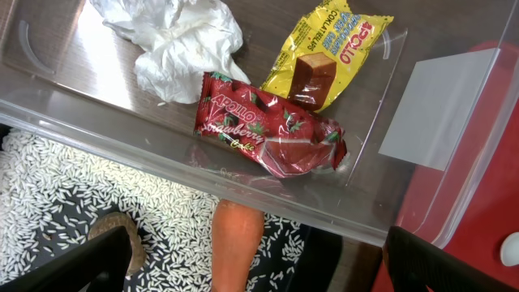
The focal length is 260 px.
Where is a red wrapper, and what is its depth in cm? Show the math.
Pixel: (287, 138)
Edges: (199, 101), (338, 163)
Size in the image = √((338 − 199)² + (163 − 101)²) = 152 px
Physical size ≈ 10.7 cm
Distance = focal length × physical size / size in the image = 260 × 10.7 / 152 = 18.3 cm
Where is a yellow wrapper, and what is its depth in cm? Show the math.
Pixel: (334, 36)
Edges: (293, 30), (356, 72)
Size in the image = √((356 − 293)² + (72 − 30)²) = 76 px
Physical size ≈ 5.3 cm
Distance = focal length × physical size / size in the image = 260 × 5.3 / 76 = 18.1 cm
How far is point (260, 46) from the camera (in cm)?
21.2
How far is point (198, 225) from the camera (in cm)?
21.7
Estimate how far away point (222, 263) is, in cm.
19.4
